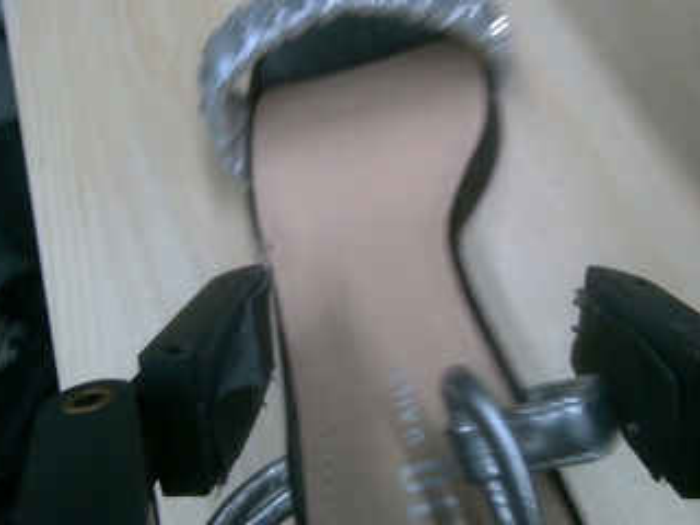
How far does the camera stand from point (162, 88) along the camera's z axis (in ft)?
0.612

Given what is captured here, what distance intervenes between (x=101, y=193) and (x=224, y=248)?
5.2 centimetres

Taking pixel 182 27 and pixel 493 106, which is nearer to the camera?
pixel 493 106

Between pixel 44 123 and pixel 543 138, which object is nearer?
pixel 543 138

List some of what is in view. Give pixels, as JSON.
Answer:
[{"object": "buckle", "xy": [497, 427]}, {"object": "glitter toe strap", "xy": [355, 22]}, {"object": "tan insole", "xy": [377, 239]}]

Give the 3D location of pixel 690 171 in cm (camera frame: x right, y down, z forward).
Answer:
(11.4, -3.1, 15.2)

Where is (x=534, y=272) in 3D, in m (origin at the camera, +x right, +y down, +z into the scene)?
(0.059, 0.003, 0.147)

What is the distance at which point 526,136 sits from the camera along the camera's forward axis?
0.534 feet

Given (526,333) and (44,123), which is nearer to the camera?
(526,333)

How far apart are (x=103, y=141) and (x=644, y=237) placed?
19.3 cm

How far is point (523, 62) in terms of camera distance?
0.173 m

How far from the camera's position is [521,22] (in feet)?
0.586

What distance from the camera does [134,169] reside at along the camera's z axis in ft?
0.578

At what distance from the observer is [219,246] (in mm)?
163

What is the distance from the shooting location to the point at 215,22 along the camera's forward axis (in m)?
0.195

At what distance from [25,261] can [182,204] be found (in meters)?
0.139

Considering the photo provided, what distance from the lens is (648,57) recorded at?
6.60 inches

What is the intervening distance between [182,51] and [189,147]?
0.148 feet
